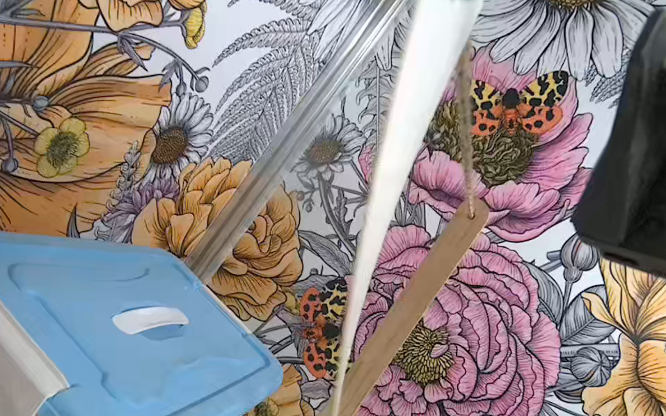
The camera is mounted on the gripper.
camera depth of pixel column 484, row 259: 0.714 m
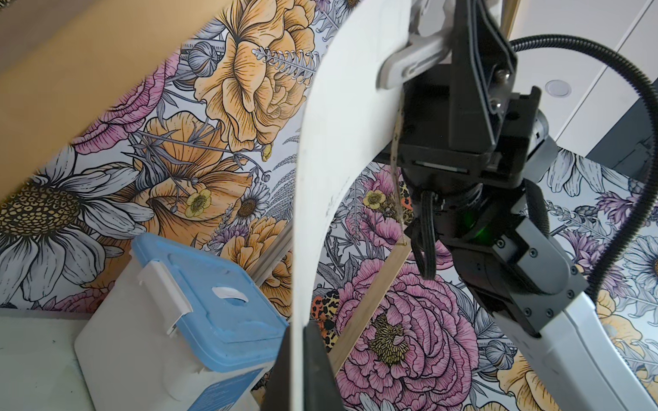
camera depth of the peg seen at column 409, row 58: 0.142 m
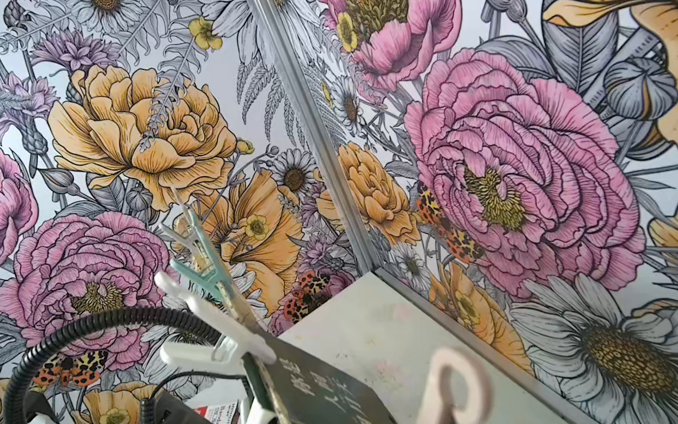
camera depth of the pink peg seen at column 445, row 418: 0.067 m
